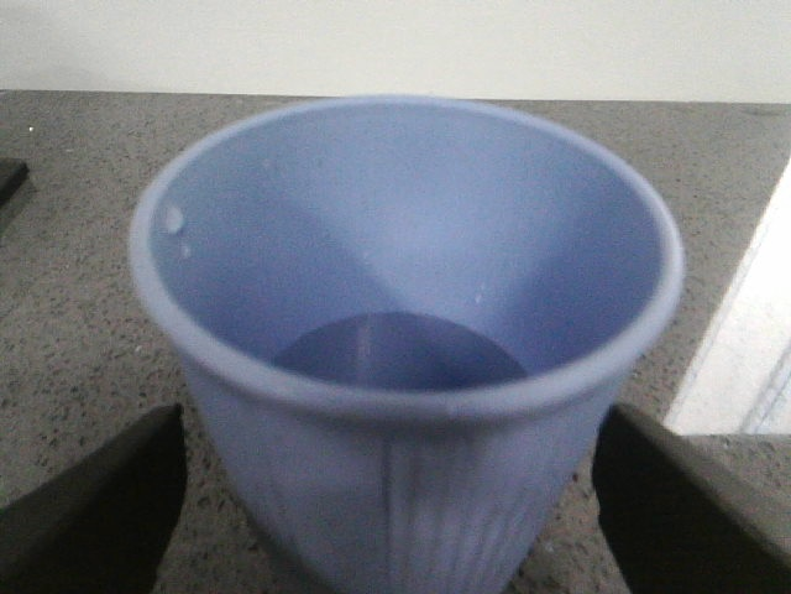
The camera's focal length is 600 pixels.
For the fingers to point straight at the pale blue ribbed cup, how much horizontal and vertical travel is needed? (Unit: inches) -> 0.6 inches to the right; 1.5 inches up
Robot self-check: advance 0.7 inches in gripper direction; still short of the pale blue ribbed cup? Reply YES or NO. -> YES
